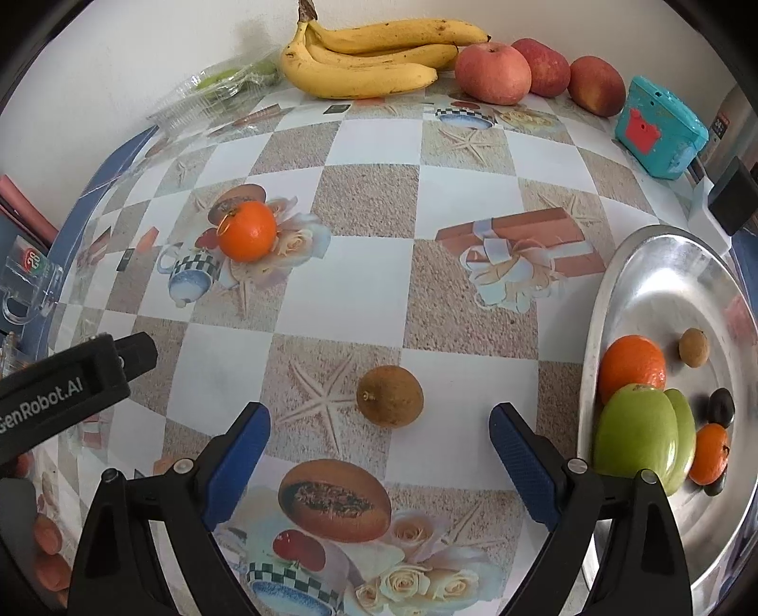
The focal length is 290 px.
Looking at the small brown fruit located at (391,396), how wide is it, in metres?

It measures about 0.025 m.

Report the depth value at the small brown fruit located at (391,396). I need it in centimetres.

Looks like 10.4 cm.

